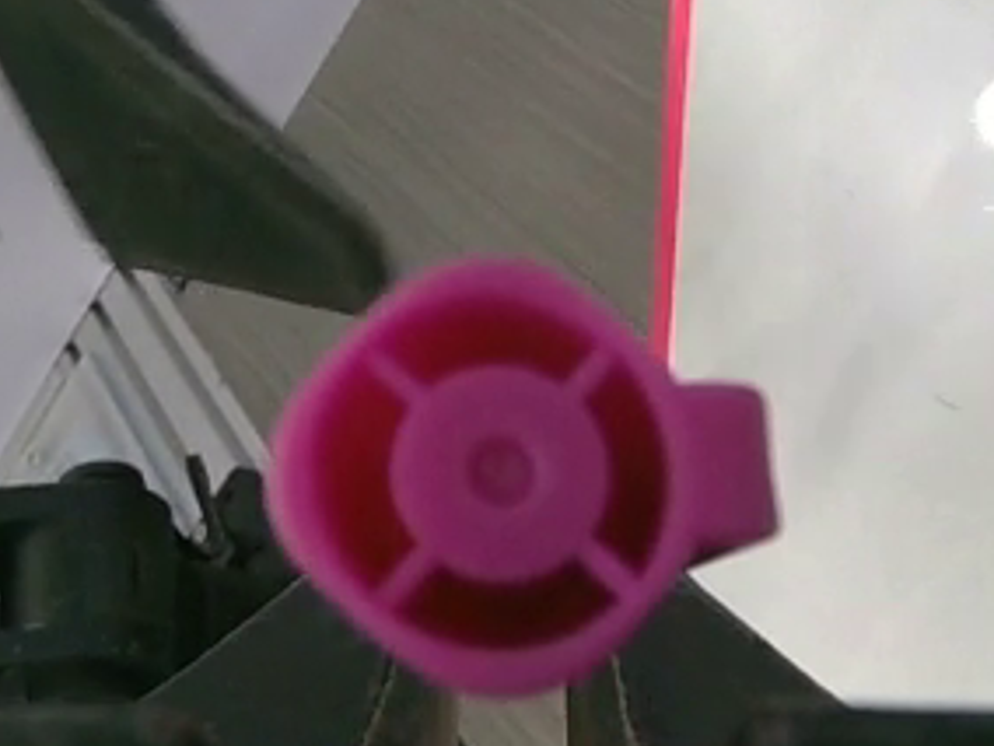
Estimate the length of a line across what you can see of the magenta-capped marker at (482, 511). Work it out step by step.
Actual size ≈ 1.8 cm
Opposite edges: (364, 630), (646, 348)
Size in pixels = √((646 − 364)² + (630 − 348)²) = 399 px
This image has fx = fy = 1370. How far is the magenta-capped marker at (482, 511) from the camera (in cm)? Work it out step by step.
Depth = focal length × actual size ÷ size in pixels = 1370 × 1.8 ÷ 399 = 6.2 cm
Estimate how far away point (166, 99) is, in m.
0.200
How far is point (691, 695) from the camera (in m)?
0.081
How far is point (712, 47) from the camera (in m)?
0.286
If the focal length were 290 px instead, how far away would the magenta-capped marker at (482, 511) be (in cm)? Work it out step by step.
Depth = focal length × actual size ÷ size in pixels = 290 × 1.8 ÷ 399 = 1.3 cm
